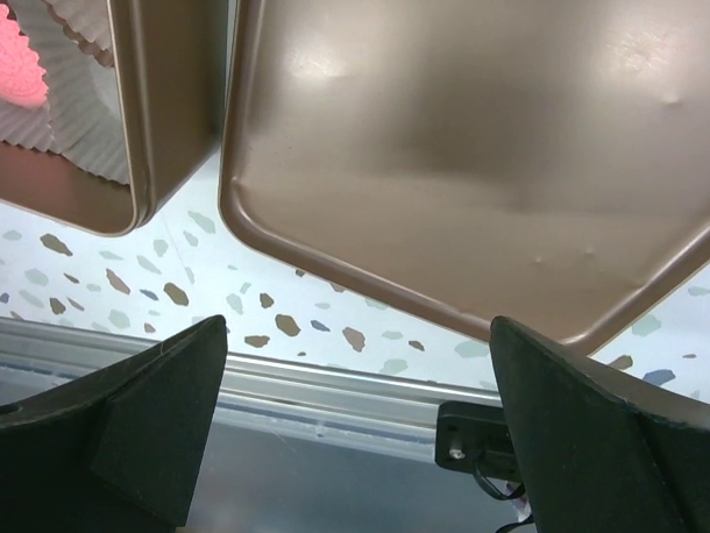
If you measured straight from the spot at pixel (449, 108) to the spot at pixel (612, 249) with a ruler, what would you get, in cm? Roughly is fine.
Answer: 9 centimeters
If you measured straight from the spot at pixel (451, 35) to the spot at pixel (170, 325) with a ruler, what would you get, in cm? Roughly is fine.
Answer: 24 centimeters
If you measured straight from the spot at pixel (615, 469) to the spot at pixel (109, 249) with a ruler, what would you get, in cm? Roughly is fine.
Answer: 27 centimeters
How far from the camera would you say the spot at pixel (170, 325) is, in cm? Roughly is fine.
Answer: 30 centimeters
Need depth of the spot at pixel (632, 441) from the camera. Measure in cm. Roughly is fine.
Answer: 7 centimeters
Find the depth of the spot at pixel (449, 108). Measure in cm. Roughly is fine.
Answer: 16 centimeters
